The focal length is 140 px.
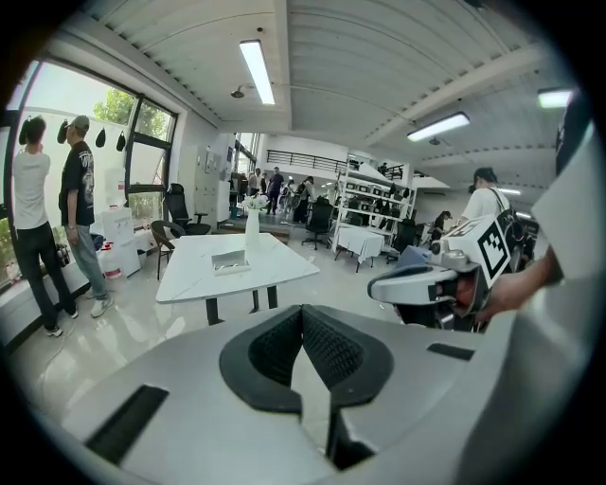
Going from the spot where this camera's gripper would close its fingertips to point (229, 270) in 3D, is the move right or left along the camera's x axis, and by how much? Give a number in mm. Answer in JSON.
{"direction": "left", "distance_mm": 313}

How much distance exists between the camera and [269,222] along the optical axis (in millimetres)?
4119

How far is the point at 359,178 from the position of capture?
3286 millimetres

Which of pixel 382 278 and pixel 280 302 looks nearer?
pixel 382 278

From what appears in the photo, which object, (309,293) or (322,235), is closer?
(309,293)

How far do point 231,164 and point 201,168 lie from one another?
2.37m

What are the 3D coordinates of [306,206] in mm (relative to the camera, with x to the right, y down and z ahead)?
(192, -949, 4258)

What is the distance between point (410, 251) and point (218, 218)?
386.0 cm

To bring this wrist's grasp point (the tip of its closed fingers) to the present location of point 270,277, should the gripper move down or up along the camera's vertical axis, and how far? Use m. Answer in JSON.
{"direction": "down", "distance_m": 0.115}

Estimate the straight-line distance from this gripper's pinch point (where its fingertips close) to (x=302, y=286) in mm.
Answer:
1818

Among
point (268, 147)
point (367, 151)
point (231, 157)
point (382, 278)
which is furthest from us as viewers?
point (268, 147)

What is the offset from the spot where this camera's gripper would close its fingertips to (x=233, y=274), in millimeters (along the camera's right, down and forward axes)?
(-294, 102, 462)

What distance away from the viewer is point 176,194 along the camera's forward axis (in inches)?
71.01

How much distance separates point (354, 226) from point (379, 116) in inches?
93.34

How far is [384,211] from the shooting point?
3240 mm

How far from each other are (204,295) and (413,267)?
1.846 feet

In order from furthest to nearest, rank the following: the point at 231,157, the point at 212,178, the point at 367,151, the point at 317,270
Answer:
the point at 231,157 → the point at 367,151 → the point at 212,178 → the point at 317,270

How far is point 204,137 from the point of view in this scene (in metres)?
2.50

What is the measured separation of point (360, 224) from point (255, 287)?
325.4 centimetres

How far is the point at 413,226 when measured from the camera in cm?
292.8

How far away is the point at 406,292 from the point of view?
125 millimetres

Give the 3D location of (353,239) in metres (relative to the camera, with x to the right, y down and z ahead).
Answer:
(0.923, 0.017, 2.364)

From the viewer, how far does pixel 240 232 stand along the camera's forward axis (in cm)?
336.0

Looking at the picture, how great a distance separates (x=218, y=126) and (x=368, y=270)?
4814 millimetres

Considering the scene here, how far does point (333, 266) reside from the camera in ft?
8.22

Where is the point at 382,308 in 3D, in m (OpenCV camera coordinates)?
(1.031, 0.884, 1.543)

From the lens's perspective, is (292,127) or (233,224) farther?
(233,224)
